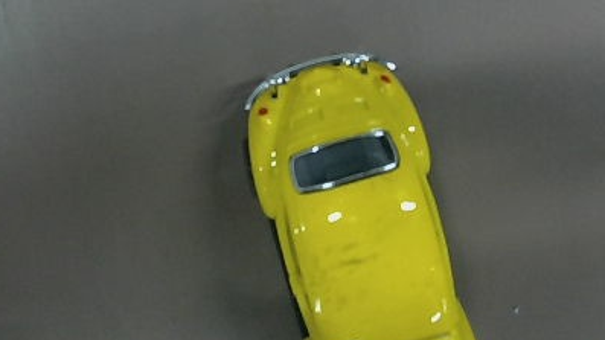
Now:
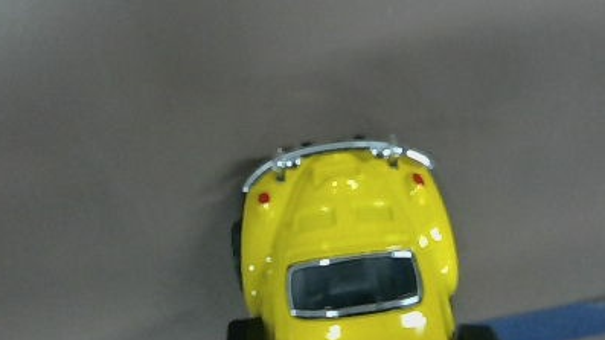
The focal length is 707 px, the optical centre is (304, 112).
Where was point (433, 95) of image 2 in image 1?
hidden
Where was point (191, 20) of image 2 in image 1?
[190, 198]
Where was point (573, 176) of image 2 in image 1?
[481, 318]
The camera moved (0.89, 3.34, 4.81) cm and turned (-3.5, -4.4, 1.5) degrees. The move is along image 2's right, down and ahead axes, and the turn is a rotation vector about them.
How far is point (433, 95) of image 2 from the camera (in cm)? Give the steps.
Match in image 1: hidden, so can't triangulate
Depth ≈ 16.1 cm
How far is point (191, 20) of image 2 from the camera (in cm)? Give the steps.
Match in image 1: (190, 198)
Lens distortion: small
Without the rotation = (190, 198) rotated by (3.5, 4.4, -1.5) degrees = (247, 156)
Disparity in y = 156 - 20 = 136 px
Pixels from centre = 156 - 112 = 44 px
Depth = (focal length × move down - pixels from centre × move ahead) / disparity = (707 × 3.34 - 44 × 4.81) / 136 = (2361.38 - 211.64) / 136 = 2149.74 / 136 = 15.8 cm
